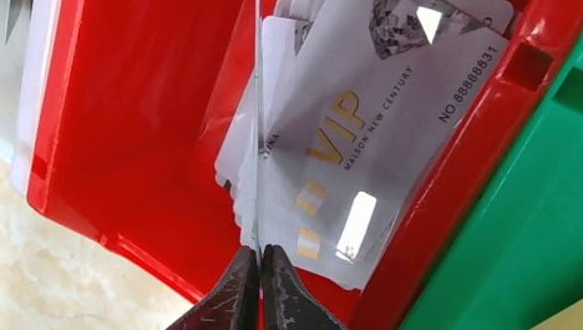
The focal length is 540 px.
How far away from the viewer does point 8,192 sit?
1.033 feet

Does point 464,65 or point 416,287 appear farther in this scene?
point 464,65

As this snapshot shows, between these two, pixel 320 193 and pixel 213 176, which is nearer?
pixel 320 193

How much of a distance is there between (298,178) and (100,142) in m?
0.068

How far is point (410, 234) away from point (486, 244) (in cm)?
1.6

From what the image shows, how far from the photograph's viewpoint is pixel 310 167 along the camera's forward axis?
0.180m

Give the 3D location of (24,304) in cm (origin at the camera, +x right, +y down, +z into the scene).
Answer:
(-17.2, 9.0, 33.8)

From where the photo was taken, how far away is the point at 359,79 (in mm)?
164

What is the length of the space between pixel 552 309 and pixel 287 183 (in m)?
0.096

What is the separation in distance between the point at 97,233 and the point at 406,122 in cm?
12.3

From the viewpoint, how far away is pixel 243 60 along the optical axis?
0.211 m

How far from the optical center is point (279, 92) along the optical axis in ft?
0.583

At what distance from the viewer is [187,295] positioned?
0.200 m

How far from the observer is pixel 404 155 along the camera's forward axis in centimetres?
16.6

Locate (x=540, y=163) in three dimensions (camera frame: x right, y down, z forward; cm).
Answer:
(4.6, 0.0, 10.2)

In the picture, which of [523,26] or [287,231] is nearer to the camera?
[523,26]

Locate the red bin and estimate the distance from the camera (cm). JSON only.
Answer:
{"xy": [121, 67], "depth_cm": 16.9}

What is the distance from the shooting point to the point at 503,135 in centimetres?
10.3
